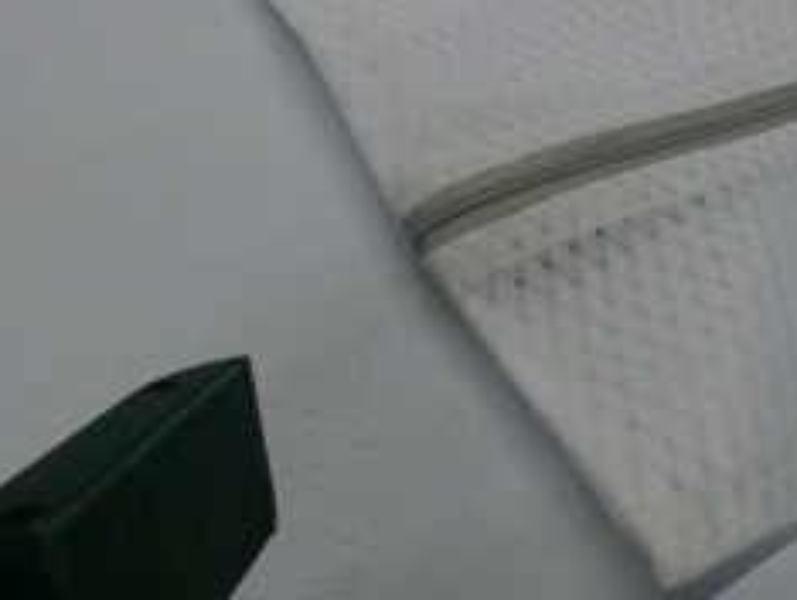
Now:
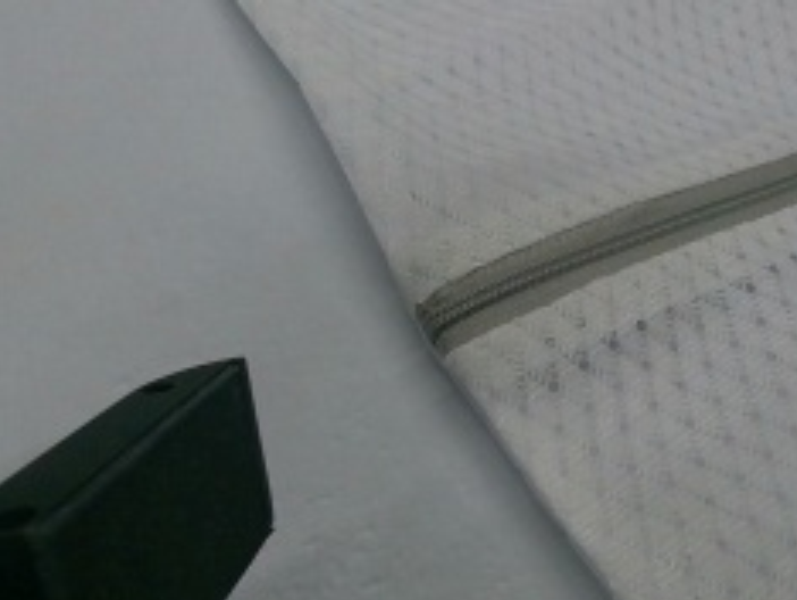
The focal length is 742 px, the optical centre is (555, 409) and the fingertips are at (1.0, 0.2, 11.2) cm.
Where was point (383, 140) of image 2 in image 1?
[375, 84]
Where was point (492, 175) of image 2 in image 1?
[471, 111]
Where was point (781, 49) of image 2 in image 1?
[744, 10]
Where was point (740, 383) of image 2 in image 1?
[688, 278]
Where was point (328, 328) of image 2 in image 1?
[326, 243]
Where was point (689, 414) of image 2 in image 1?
[641, 303]
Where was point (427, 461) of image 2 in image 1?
[408, 350]
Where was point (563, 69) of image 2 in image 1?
[542, 31]
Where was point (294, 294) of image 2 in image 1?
[298, 216]
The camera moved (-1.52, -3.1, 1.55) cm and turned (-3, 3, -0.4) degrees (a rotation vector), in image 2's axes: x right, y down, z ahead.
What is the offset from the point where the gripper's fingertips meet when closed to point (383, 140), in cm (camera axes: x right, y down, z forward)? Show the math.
Same point in image 1: (375, 84)
Lens distortion: small
Without the rotation = (375, 84) rotated by (3, -3, 0.4) degrees = (331, 30)
Shift in y = 30 - 140 = -110 px
Pixels from centre = 30 - 409 = -379 px
Depth = (focal length · move down - pixels from centre · move ahead) / shift = (742 · (-3.1) - (-379) · 1.55) / (-110) = (-2300.2 - (-587.45)) / (-110) = -1712.75 / (-110) = 15.6 cm
Right of the camera = (x - centre x) · depth / focal length = (383 - 555) · 15.6 / 742 = -3.6 cm
Down from the camera = (y - centre y) · depth / focal length = (140 - 409) · 15.6 / 742 = -5.7 cm
From the fingertips = (right, down, depth) - fingertips = (-3.6, -5.7, 15.6) - (1.0, 0.2, 11.2) = (-4.6, -5.9, 4.4) cm
Is that point where the fingertips would close? no
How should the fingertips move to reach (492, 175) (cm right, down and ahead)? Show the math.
Same point in image 1: (471, 111)
Lens distortion: small
Without the rotation = (471, 111) rotated by (3, -3, 0.4) degrees = (431, 62)
Shift in y = 62 - 175 = -113 px
Pixels from centre = 62 - 409 = -347 px
Depth = (focal length · move down - pixels from centre · move ahead) / shift = (742 · (-3.1) - (-347) · 1.55) / (-113) = (-2300.2 - (-537.85)) / (-113) = -1762.35 / (-113) = 15.6 cm
Right of the camera = (x - centre x) · depth / focal length = (492 - 555) · 15.6 / 742 = -1.3 cm
Down from the camera = (y - centre y) · depth / focal length = (175 - 409) · 15.6 / 742 = -4.9 cm
From the fingertips = (right, down, depth) - fingertips = (-1.3, -4.9, 15.6) - (1.0, 0.2, 11.2) = (-2.3, -5.1, 4.4) cm
Is that point where the fingertips would close? no
